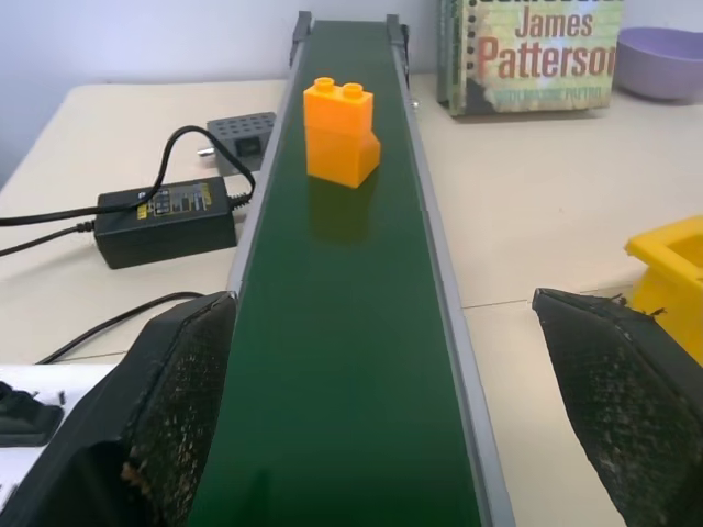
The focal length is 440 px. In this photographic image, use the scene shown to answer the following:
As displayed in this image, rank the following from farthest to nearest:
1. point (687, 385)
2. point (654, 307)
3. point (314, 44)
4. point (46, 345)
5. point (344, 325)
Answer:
point (314, 44), point (46, 345), point (654, 307), point (344, 325), point (687, 385)

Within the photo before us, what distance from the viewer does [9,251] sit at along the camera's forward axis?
0.883 ft

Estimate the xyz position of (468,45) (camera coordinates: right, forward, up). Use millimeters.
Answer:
(116, 428, 219)

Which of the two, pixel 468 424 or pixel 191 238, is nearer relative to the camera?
pixel 468 424

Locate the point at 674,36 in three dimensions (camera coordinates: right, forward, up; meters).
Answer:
(0.393, 0.521, 0.279)

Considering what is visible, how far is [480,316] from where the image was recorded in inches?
10.27

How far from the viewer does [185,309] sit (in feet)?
0.271

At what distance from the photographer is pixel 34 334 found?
0.824 ft

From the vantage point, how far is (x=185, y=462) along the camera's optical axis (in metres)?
0.069

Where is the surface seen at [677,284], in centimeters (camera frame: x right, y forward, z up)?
(13.9, 18.3, -0.8)

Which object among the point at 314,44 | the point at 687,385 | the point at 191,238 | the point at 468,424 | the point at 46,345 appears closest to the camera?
the point at 687,385

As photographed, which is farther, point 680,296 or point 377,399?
point 680,296

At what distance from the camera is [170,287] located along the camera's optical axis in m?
0.282

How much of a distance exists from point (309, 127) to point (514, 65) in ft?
1.022

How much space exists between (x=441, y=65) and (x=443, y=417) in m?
0.440

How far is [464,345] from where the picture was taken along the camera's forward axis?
162 mm

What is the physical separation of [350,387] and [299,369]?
1.9 centimetres

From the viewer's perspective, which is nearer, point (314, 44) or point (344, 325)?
point (344, 325)

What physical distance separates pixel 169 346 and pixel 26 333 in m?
0.246

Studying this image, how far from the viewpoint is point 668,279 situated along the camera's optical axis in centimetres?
19.0

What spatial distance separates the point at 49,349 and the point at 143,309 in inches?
2.09

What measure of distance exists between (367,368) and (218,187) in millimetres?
212

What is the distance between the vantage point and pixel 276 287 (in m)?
0.181
